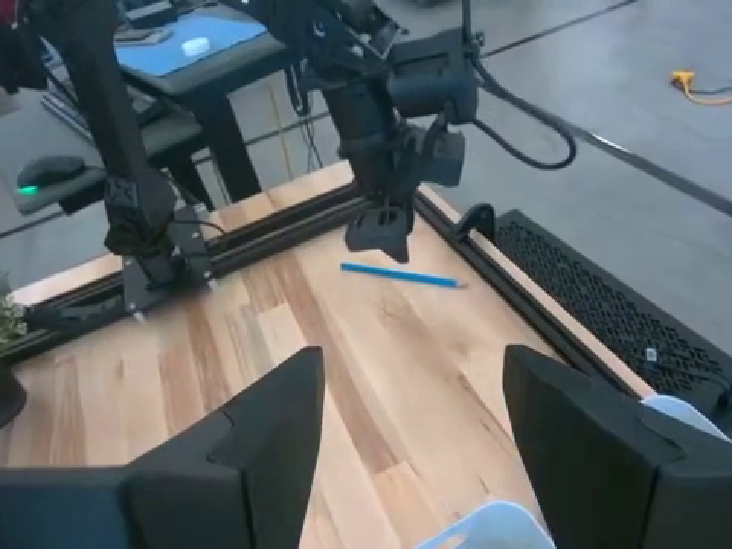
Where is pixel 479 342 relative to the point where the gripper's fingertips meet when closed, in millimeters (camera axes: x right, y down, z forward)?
(113, 55, 431)

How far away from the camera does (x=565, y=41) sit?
10.694ft

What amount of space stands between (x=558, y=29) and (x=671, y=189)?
200.8 cm

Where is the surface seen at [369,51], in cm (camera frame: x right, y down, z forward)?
(0.3, -17.6, 38.9)

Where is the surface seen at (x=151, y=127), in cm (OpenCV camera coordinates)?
(-43.6, -30.0, 100.3)

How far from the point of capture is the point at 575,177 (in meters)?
2.16

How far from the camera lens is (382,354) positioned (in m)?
0.55

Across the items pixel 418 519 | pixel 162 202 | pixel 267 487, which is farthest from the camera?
pixel 162 202

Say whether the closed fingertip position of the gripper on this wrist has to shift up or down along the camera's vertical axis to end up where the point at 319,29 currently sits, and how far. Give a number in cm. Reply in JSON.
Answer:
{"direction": "up", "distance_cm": 21.1}

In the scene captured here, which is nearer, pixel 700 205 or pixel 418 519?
pixel 418 519

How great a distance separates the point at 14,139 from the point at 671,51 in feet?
10.78

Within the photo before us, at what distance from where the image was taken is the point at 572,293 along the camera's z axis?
0.92 m

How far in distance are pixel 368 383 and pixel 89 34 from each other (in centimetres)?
43.6

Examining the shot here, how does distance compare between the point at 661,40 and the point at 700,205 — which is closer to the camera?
the point at 700,205

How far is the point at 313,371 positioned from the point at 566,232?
1.99 meters

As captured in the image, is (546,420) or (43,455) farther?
(43,455)

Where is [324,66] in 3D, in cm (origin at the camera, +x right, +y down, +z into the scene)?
(-3.5, -17.5, 41.5)

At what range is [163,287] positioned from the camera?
683 mm

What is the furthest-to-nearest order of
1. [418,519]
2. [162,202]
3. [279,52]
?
1. [279,52]
2. [162,202]
3. [418,519]

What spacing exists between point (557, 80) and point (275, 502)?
3.25 meters

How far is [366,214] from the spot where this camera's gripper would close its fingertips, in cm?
36.6

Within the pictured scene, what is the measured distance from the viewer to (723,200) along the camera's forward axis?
188.3cm

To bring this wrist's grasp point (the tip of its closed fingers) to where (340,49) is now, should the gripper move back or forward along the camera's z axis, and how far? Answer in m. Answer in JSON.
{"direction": "forward", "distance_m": 0.283}

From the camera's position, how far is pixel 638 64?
2.83 m

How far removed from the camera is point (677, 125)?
2.31 metres

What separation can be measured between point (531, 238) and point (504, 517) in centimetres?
78.8

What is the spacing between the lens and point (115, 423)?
1.815ft
